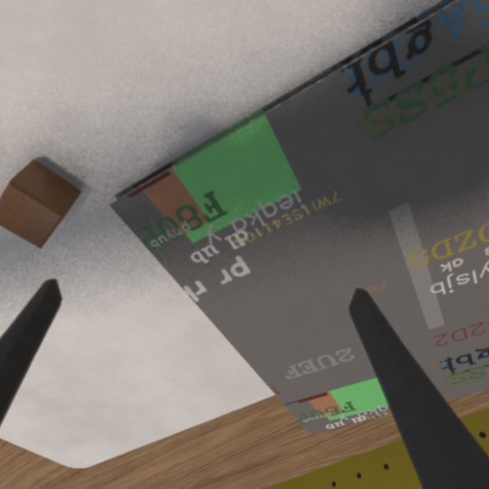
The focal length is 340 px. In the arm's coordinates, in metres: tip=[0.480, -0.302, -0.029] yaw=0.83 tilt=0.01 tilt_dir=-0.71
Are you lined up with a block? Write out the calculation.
Block: pixel (34, 203)
Going straight down, the gripper lands at: (209, 191)
Gap right in the image ≈ -0.071 m
Gap up in the image ≈ -0.001 m
Image right, in the arm's axes = (cos(yaw), sin(yaw)) = (cos(0.83), sin(0.83)) = (0.675, 0.738)
Image up, in the arm's axes = (-sin(yaw), cos(yaw)) = (-0.738, 0.675)
Move = gap right * image right + gap up * image up = -0.071 * (0.675, 0.738) + (-0.001) * (-0.738, 0.675) = (-0.047, -0.053) m
Goal = tip + move = (0.480, -0.302) + (-0.047, -0.053) = (0.433, -0.355) m
Length of the move = sqrt((-0.047)^2 + (-0.053)^2) = 0.071 m
Lined up (within 0.02 m)? 0.071 >= 0.02, so no
